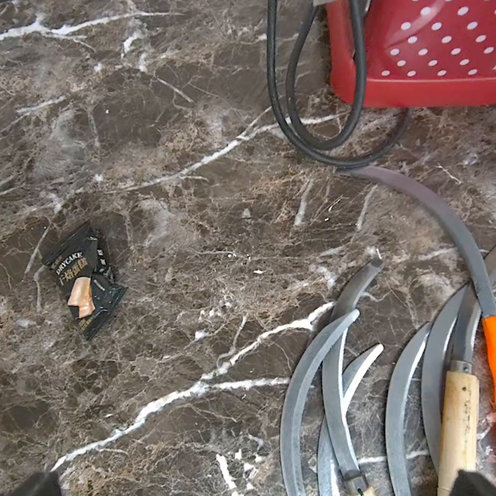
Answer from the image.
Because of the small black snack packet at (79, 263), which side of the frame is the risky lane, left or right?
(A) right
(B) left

(B)

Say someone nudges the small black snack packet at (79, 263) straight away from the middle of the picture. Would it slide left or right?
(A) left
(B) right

(A)

